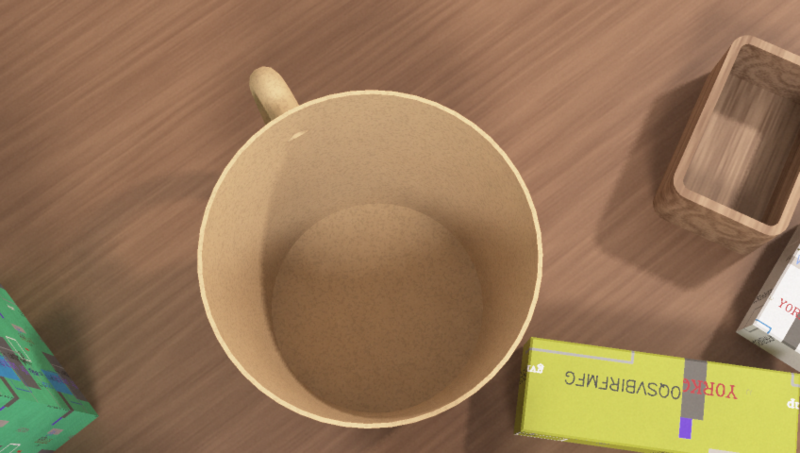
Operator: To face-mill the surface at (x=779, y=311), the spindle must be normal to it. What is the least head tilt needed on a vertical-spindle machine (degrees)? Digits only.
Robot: 0
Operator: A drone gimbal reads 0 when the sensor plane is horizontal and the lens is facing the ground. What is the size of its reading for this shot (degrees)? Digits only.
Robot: 13
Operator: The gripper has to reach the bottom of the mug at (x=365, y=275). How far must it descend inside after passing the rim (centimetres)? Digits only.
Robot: 10
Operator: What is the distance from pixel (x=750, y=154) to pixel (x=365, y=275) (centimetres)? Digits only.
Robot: 16
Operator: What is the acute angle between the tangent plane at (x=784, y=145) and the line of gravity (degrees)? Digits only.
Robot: 90
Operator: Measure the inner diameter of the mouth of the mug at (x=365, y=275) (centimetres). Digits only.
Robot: 10
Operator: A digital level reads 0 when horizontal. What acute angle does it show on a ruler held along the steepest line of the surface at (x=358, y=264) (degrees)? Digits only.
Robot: 0
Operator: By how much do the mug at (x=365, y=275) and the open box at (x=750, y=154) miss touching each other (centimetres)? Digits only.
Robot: 7
